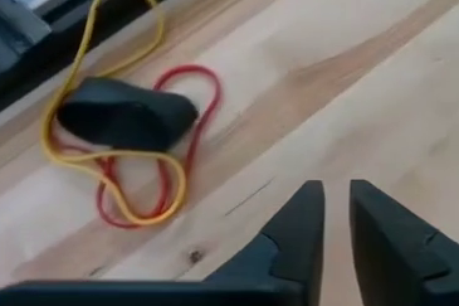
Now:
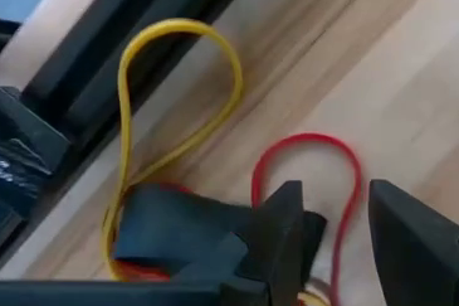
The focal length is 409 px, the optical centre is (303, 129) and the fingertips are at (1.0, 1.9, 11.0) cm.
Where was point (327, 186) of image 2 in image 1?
[199, 96]
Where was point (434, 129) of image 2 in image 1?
[266, 71]
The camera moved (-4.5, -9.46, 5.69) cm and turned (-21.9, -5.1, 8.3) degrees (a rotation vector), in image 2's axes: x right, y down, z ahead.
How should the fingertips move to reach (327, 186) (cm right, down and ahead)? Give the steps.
Match in image 1: (199, 96)
Lens distortion: small
Corrected for the turn = (199, 96) rotated by (21.9, 5.1, -8.3) degrees = (213, -57)
Disparity in y = -57 - 186 = -243 px
Pixels from centre = -57 - 129 = -186 px
Depth = (focal length * move down - pixels from centre * move ahead) / disparity = (409 * (-9.46) - (-186) * 5.69) / (-243) = (-3869.14 - (-1058.34)) / (-243) = -2810.8 / (-243) = 11.6 cm
Right of the camera = (x - centre x) * depth / focal length = (327 - 303) * 11.6 / 409 = 0.7 cm
Down from the camera = (y - centre y) * depth / focal length = (186 - 129) * 11.6 / 409 = 1.6 cm
From the fingertips = (right, down, depth) - fingertips = (0.7, 1.6, 11.6) - (1.0, 1.9, 11.0) = (-0.3, -0.3, 0.6) cm
Would the fingertips close on that exact spot? maybe
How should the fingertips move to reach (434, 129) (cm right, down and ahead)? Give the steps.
Match in image 1: (266, 71)
Lens distortion: small
Corrected for the turn = (266, 71) rotated by (21.9, 5.1, -8.3) degrees = (279, -101)
Disparity in y = -101 - 129 = -230 px
Pixels from centre = -101 - 129 = -230 px
Depth = (focal length * move down - pixels from centre * move ahead) / disparity = (409 * (-9.46) - (-230) * 5.69) / (-230) = (-3869.14 - (-1308.7)) / (-230) = -2560.44 / (-230) = 11.1 cm
Right of the camera = (x - centre x) * depth / focal length = (434 - 303) * 11.1 / 409 = 3.6 cm
Down from the camera = (y - centre y) * depth / focal length = (129 - 129) * 11.1 / 409 = 0.0 cm
From the fingertips = (right, down, depth) - fingertips = (3.6, 0.0, 11.1) - (1.0, 1.9, 11.0) = (2.6, -1.9, 0.1) cm
Would the fingertips close on that exact spot? maybe
